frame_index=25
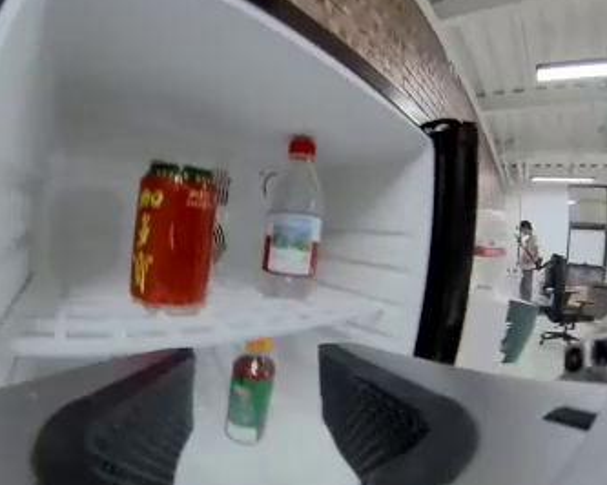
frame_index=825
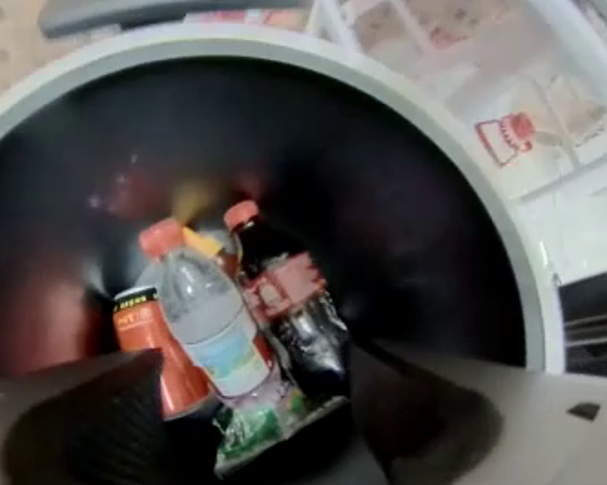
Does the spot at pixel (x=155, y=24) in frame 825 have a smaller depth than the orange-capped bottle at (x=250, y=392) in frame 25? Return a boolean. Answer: True
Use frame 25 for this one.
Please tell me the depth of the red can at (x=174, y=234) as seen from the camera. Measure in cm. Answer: 18.6
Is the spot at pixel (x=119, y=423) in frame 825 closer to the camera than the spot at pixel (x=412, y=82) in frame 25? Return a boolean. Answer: True
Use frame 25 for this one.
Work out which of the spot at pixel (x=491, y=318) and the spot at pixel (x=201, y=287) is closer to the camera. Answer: spot at pixel (x=201, y=287)
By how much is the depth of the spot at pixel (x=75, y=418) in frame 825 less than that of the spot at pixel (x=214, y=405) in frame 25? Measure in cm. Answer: 33.5
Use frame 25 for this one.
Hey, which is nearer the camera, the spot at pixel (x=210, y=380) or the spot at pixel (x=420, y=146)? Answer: spot at pixel (x=420, y=146)
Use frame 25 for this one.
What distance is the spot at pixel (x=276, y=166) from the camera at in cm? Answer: 39.9
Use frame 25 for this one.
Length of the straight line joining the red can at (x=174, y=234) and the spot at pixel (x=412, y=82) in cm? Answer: 133.9
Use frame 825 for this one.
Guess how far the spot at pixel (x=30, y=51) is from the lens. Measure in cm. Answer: 33.8
